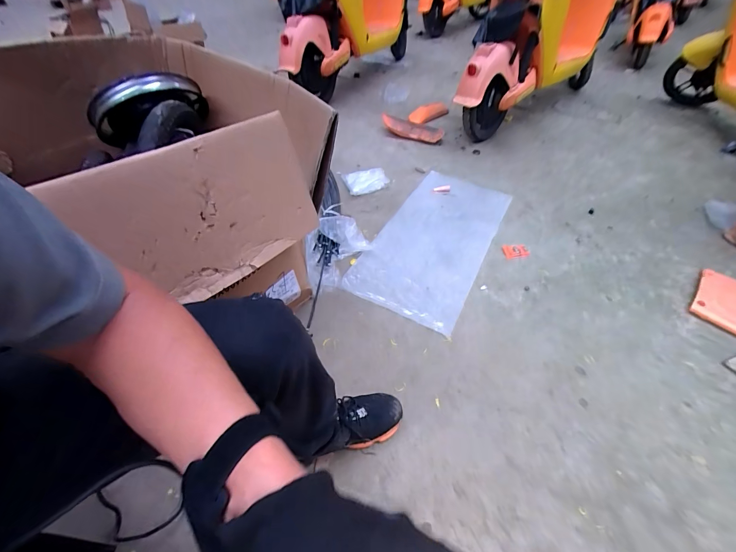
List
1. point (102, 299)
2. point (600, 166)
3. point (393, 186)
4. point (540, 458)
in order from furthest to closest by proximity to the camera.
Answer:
point (600, 166) > point (393, 186) > point (540, 458) > point (102, 299)

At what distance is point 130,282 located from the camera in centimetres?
27.3

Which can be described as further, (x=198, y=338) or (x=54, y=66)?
(x=54, y=66)

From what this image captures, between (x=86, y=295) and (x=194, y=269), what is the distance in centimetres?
35.7

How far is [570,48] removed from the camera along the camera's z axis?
73.97 inches

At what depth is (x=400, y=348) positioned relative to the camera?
2.872 feet

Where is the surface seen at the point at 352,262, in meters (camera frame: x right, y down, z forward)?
(-0.050, -0.042, 1.082)

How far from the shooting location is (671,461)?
2.340 feet

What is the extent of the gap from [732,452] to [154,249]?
122.6 centimetres

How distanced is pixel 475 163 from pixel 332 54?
3.073 ft

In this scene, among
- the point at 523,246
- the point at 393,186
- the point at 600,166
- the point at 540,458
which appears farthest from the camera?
the point at 600,166

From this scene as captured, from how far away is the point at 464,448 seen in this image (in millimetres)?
717

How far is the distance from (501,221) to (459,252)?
27.0 centimetres

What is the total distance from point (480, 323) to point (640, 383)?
404mm

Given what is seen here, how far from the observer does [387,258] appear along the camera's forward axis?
1078 mm

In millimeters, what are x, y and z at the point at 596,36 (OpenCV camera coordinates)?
(1303, -1364, 1924)

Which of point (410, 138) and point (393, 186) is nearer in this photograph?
point (393, 186)

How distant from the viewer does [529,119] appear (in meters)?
1.924

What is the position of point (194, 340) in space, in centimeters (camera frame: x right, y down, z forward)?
(-13.2, 4.9, 25.8)

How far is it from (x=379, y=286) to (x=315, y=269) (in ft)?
0.714

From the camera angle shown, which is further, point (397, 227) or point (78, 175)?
point (397, 227)

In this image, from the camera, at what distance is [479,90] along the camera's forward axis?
145.3 centimetres

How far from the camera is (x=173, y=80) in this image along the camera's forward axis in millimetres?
982
